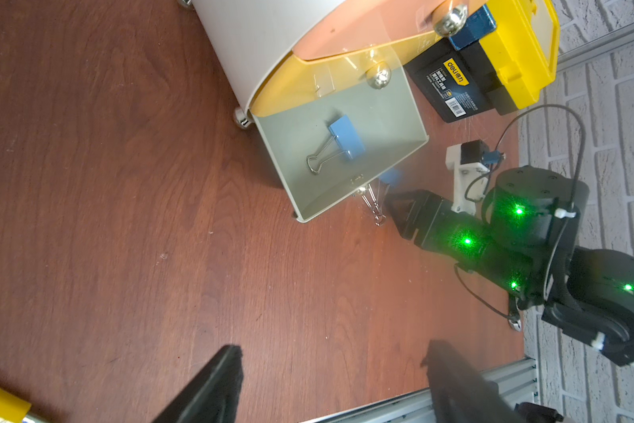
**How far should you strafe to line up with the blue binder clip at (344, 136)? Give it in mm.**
right by 9

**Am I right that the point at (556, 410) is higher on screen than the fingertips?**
no

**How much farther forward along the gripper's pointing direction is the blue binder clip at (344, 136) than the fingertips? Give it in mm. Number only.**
286

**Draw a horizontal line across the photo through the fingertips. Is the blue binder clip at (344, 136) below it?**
no

